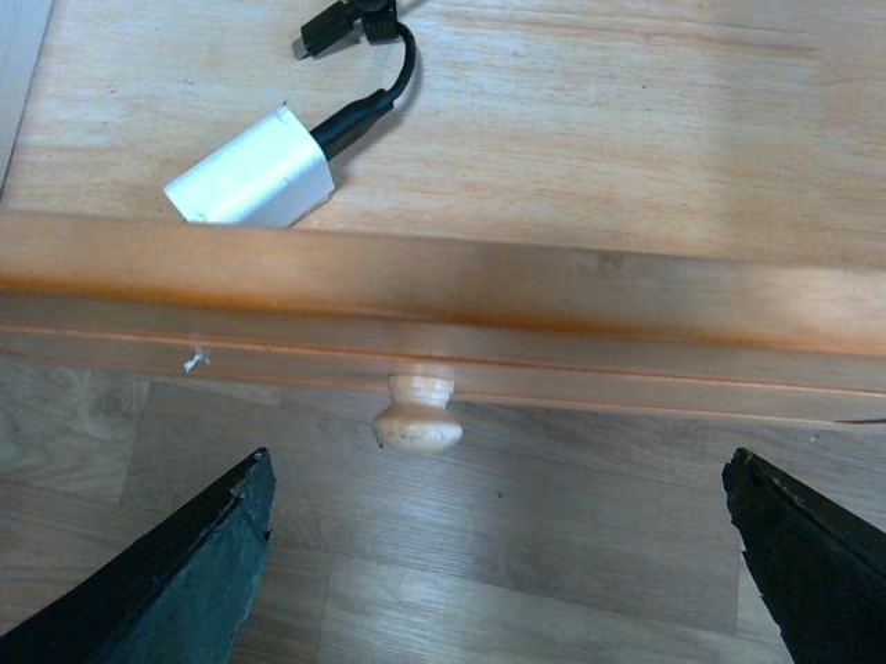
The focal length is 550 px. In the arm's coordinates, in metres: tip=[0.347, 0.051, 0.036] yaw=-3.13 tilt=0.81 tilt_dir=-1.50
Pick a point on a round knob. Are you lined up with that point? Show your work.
Round knob: at (418, 415)
Going straight down, the gripper lands at: (474, 490)
Gap right in the image ≈ -0.016 m
Gap up in the image ≈ 0.014 m
Image right, in the arm's axes = (cos(yaw), sin(yaw)) = (cos(-3.13), sin(-3.13)) = (-1.000, -0.012)
Image up, in the arm's axes = (-sin(yaw), cos(yaw)) = (0.012, -1.000)
Move = gap right × image right + gap up × image up = -0.016 × (-1.000, -0.012) + 0.014 × (0.012, -1.000) = (0.016, -0.014) m
Goal = tip + move = (0.347, 0.051) + (0.016, -0.014) = (0.363, 0.037) m
Length of the move = √(0.016² + (-0.014)²) = 0.021 m
Lined up (within 0.02 m)? 0.021 ≥ 0.02, so no
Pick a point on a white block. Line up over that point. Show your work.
White block: at (258, 174)
Going straight down, the gripper lands at: (474, 490)
Gap right in the image ≈ -0.067 m
Gap up in the image ≈ 0.086 m
Image right, in the arm's axes = (cos(yaw), sin(yaw)) = (cos(-3.13), sin(-3.13)) = (-1.000, -0.012)
Image up, in the arm's axes = (-sin(yaw), cos(yaw)) = (0.012, -1.000)
Move = gap right × image right + gap up × image up = -0.067 × (-1.000, -0.012) + 0.086 × (0.012, -1.000) = (0.068, -0.085) m
Goal = tip + move = (0.347, 0.051) + (0.068, -0.085) = (0.415, -0.034) m
Length of the move = √(0.068² + (-0.085)²) = 0.109 m
Lined up already (within 0.02 m)? 0.109 ≥ 0.02, so no
